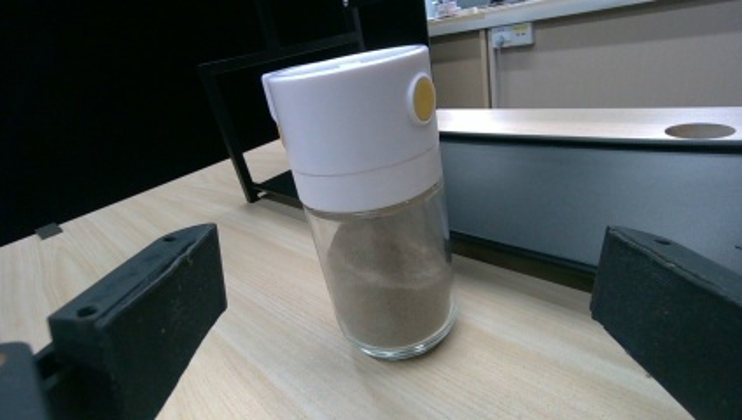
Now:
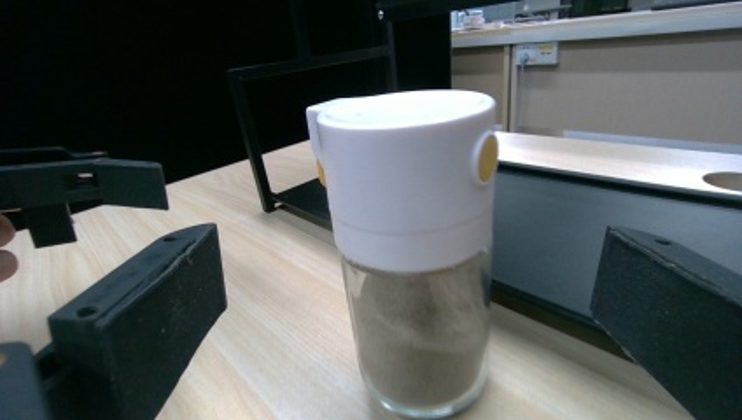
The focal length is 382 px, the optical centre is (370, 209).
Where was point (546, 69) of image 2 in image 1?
[523, 49]
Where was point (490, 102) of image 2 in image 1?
[424, 48]
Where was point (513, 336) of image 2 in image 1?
[484, 284]
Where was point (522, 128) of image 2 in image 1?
[501, 107]
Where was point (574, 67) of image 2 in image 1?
[550, 45]
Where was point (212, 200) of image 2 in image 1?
[198, 197]
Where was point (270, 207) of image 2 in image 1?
[253, 197]
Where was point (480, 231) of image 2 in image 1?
[427, 169]
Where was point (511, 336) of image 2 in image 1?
[483, 284]
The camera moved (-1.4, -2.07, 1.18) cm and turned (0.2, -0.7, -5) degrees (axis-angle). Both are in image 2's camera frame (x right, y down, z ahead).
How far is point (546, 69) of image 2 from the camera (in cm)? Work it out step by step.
Match in image 1: (523, 49)
Lens distortion: small
Corrected for the turn = (523, 49) rotated by (-0.2, 0.7, 5) degrees = (542, 64)
Shift in y = 64 - 69 = -5 px, too small to triangulate
Estimated depth ≈ 145.4 cm
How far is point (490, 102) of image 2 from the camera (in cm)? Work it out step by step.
Match in image 1: (424, 48)
Lens distortion: small
Corrected for the turn = (424, 48) rotated by (-0.2, 0.7, 5) degrees = (442, 55)
Shift in x = 442 - 490 = -48 px
Pixels from centre = 442 - 370 = 72 px
Depth = (focal length · move right - pixels from centre · move ahead) / shift = (382 · (-1.4) - 72 · 1.18) / (-48) = (-534.8 - 84.96) / (-48) = -619.76 / (-48) = 12.9 cm
